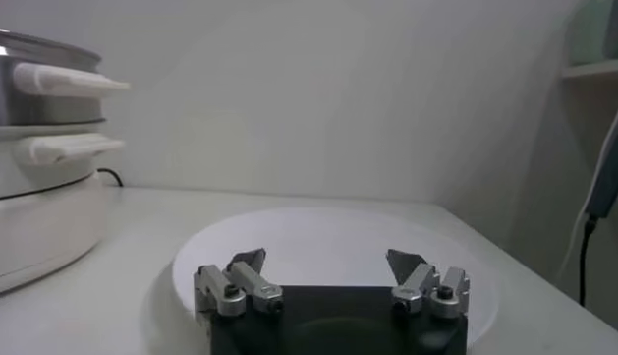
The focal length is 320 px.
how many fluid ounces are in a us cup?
there are 8 fluid ounces in a us cup.
Please verify whether the lens is less than 60 cm from the plate seen at (328, 248).
Yep.
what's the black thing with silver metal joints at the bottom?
a gripper
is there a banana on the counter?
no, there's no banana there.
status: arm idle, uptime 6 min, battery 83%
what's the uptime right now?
6 min
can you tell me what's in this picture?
a robot gripper is in front of a round white disc on a white counter, with a white and silver appliance on the left and some cables on the right.
